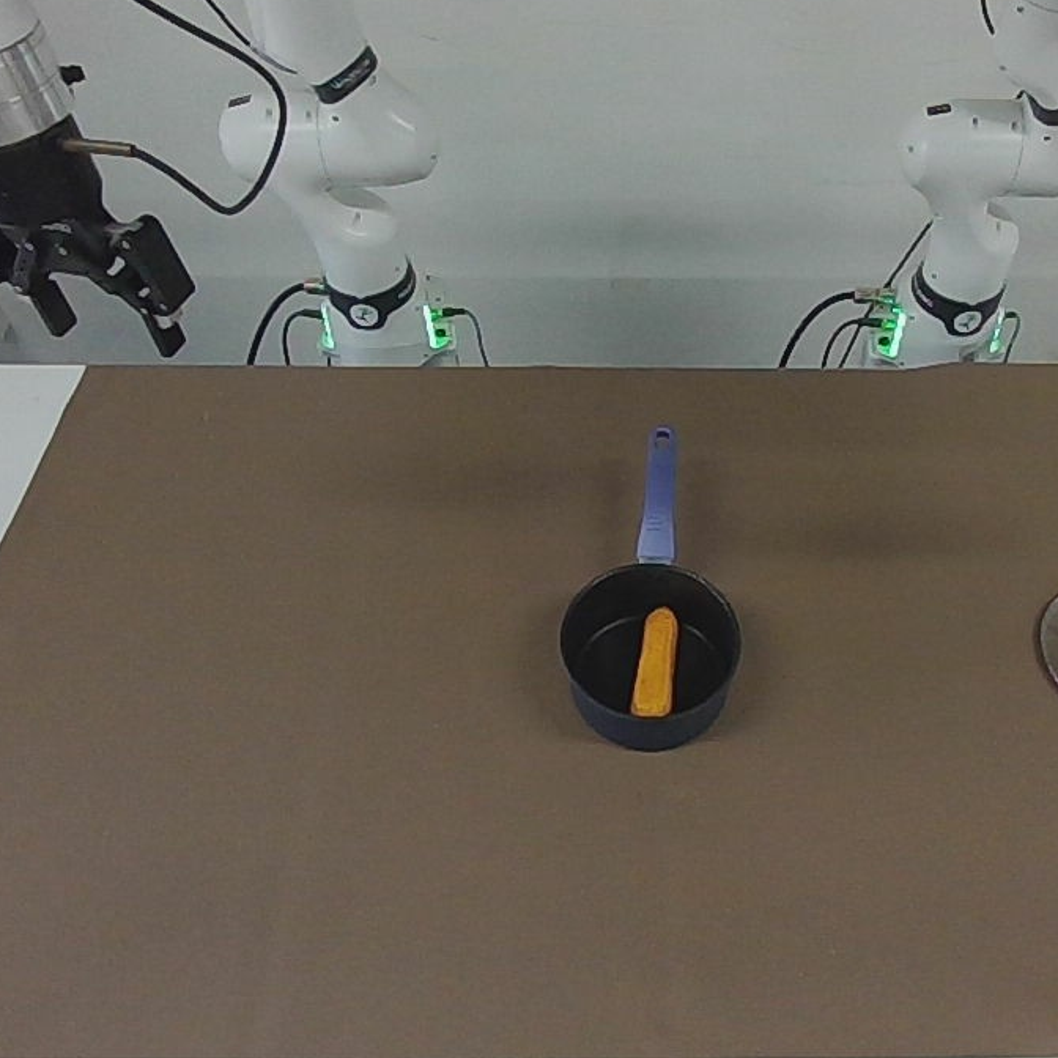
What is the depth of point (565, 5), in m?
1.495
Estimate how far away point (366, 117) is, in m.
1.081
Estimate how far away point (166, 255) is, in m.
0.629
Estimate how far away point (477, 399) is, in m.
1.207
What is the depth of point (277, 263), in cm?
187.3
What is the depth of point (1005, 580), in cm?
105.0
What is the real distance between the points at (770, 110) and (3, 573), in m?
1.326
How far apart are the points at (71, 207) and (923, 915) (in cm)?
83.5
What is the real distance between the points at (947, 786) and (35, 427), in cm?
111.8
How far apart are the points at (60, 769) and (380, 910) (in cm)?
34.7
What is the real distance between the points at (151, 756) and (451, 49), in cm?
118.8
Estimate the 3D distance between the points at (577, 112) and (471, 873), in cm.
128.2
